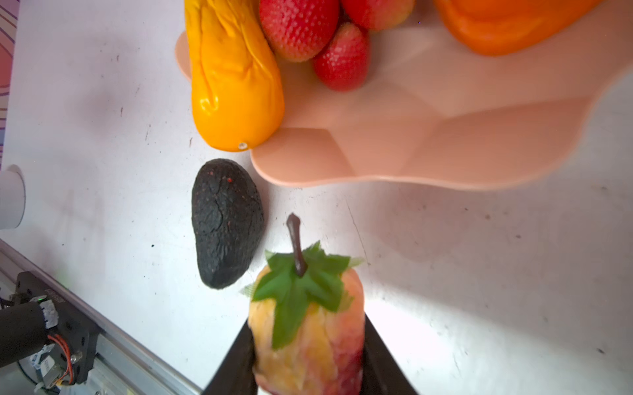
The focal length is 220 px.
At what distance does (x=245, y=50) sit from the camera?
0.094m

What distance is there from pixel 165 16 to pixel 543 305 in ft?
1.284

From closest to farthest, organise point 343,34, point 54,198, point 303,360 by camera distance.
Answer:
point 303,360
point 343,34
point 54,198

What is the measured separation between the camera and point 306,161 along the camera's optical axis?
4.68 inches

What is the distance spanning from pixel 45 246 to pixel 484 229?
0.535 metres

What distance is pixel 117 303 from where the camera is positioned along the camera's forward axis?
263 mm

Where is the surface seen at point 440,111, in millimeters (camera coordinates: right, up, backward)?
(74, 44, -121)

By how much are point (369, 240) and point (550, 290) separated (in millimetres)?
98

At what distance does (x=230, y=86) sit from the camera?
9.1cm

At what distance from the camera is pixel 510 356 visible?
12.7 cm

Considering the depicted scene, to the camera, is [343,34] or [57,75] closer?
[343,34]

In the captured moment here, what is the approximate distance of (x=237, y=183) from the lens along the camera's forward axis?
0.155 m

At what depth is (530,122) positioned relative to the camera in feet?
0.285

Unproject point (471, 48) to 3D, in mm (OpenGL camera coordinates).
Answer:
(76, 63, -100)

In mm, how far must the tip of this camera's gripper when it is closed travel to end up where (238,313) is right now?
128

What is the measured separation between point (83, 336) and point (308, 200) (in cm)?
33.2

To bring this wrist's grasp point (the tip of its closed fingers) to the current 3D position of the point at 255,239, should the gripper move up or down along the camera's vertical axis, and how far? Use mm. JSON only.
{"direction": "up", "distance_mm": 20}

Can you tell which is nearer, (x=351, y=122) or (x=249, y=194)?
(x=351, y=122)

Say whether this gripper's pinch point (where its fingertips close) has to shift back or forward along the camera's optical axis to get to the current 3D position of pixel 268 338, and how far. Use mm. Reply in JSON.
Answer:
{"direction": "back", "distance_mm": 31}

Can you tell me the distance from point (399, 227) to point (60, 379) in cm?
44.3

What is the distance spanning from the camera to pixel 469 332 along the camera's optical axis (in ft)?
0.443

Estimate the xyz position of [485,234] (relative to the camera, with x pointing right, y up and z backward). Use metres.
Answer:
(0.109, -0.021, -0.133)

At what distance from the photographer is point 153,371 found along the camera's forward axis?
0.238 metres

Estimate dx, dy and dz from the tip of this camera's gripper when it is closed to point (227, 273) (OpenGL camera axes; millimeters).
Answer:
(-54, -1, -65)

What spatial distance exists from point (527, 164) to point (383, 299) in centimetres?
11.2

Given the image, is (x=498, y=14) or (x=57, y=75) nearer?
(x=498, y=14)

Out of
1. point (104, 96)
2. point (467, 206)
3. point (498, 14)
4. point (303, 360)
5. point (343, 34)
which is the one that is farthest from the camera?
point (104, 96)
